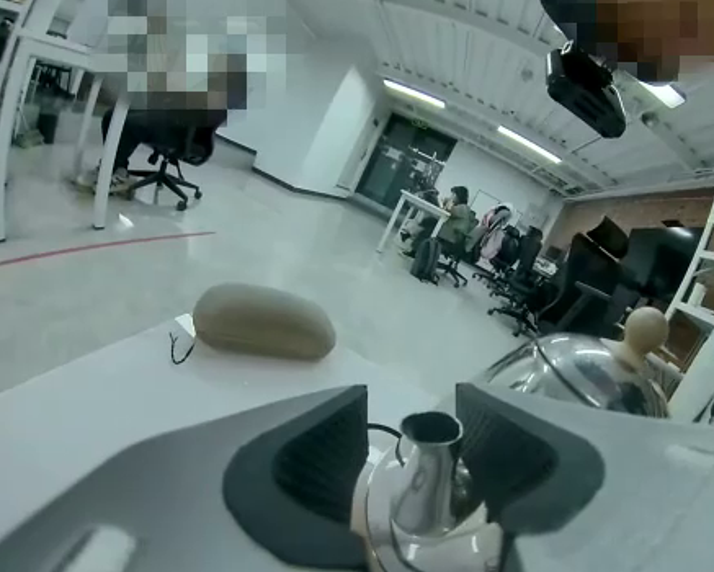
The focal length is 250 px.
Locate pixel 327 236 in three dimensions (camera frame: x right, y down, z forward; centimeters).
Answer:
(-30.8, -50.5, 253.1)

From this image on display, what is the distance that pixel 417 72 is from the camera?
10.910 feet

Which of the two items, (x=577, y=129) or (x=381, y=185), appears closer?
(x=577, y=129)

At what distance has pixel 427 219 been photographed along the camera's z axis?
3.02 meters

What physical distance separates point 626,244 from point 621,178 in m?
3.45

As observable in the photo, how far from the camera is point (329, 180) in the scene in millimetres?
4667

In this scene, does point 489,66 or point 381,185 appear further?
point 381,185

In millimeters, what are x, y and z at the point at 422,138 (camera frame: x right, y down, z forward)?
(1201, -2941, 4282)

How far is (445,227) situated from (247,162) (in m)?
3.59

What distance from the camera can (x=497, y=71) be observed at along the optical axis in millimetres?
2218

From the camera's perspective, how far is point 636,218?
1946 millimetres

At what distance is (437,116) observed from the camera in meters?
4.00

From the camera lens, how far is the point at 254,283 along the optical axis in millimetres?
1226

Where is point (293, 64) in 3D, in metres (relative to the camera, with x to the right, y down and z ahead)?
(-1.292, -3.753, 3.412)

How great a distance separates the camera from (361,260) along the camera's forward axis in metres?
2.25

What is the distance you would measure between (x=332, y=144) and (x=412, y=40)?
2.17 m

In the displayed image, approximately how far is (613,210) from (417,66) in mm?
4024

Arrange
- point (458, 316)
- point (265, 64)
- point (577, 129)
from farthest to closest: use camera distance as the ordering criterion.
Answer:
point (265, 64)
point (577, 129)
point (458, 316)

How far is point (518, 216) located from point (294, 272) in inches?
179.89

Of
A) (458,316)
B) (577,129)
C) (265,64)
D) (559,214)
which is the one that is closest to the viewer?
(458,316)

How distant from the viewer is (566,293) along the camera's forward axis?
108.4 centimetres

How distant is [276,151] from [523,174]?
4649mm

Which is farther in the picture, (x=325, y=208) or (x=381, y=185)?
(x=381, y=185)
